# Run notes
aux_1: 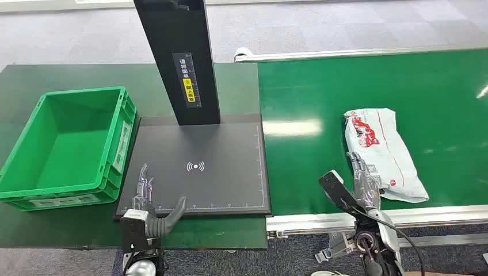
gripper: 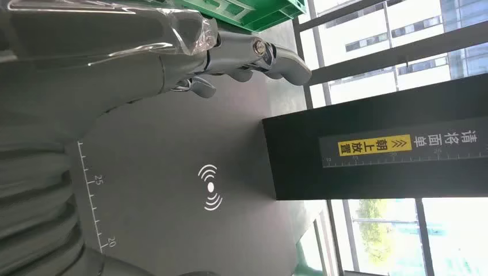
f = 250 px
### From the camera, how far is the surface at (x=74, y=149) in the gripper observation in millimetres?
169

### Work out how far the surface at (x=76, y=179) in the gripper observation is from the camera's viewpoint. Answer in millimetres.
166

